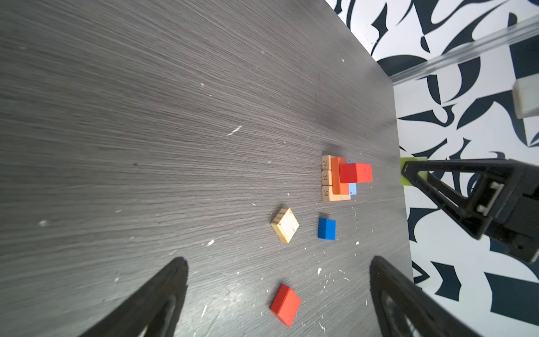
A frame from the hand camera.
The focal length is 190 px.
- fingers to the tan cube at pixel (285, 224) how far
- approx. 15.0 centimetres
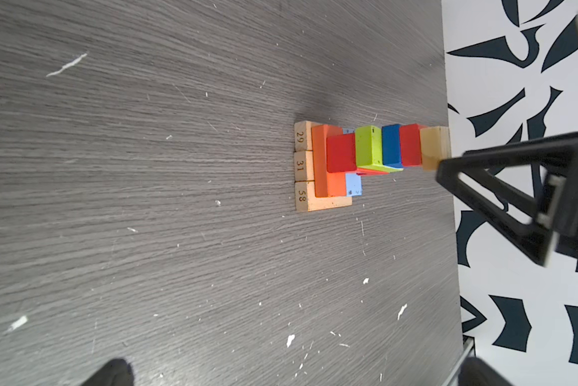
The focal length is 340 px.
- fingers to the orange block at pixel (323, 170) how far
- approx. 20.8 centimetres
